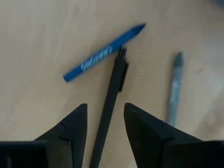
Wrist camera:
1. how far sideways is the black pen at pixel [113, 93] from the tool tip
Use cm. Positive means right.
1.1
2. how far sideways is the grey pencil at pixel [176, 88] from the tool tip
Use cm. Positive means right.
7.5
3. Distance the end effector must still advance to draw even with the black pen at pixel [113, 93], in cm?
3.9
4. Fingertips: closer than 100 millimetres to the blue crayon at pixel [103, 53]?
Yes.
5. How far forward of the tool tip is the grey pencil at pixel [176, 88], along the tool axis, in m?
0.044
